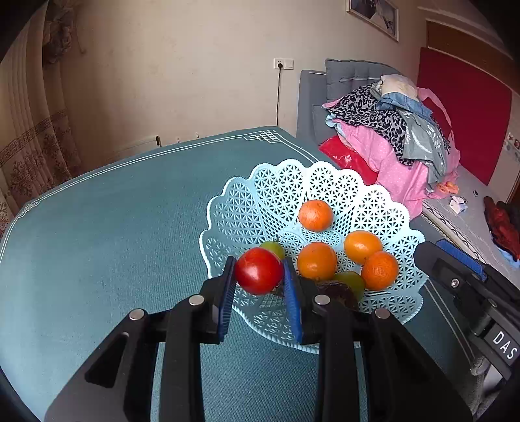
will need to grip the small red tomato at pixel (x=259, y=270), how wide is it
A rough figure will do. 3cm
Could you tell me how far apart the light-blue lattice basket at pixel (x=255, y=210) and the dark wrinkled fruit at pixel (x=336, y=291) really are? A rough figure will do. 13cm
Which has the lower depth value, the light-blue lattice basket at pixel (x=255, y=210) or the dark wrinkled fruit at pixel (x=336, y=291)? the dark wrinkled fruit
